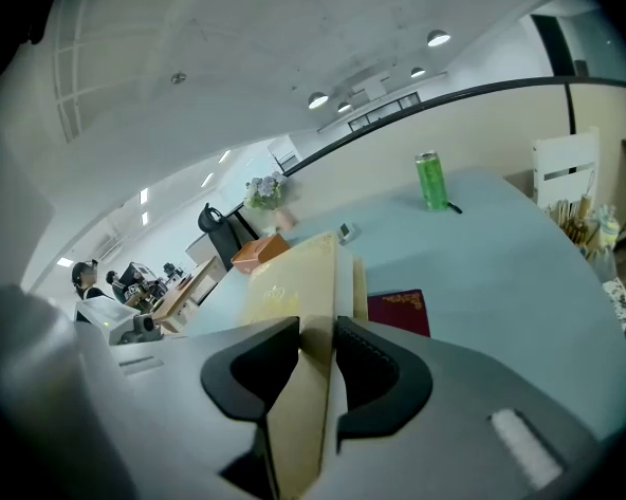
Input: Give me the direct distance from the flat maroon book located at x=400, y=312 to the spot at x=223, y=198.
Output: Estimated: 24.1 feet.
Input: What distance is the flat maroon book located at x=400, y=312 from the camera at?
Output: Somewhere near 0.6 feet.
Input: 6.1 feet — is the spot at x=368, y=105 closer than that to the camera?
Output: Nope.
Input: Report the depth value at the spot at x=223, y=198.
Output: That's 19.7 feet.
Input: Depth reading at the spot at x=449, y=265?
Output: Roughly 0.7 feet from the viewpoint.
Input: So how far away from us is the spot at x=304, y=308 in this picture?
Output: The camera is 0.4 feet from the spot at x=304, y=308.
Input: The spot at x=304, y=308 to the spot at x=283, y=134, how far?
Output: roughly 17.0 feet
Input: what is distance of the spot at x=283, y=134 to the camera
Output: Around 13.0 feet.
